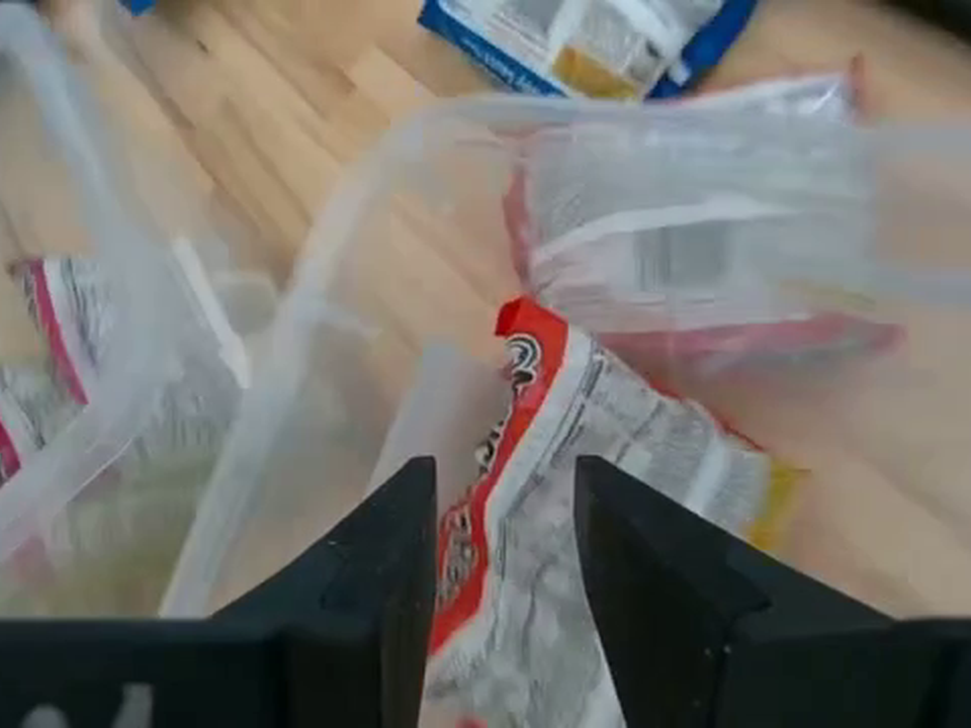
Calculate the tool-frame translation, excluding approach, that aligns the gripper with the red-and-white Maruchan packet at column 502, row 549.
right 3 mm; down 49 mm
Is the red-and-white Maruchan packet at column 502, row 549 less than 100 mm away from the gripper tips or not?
yes
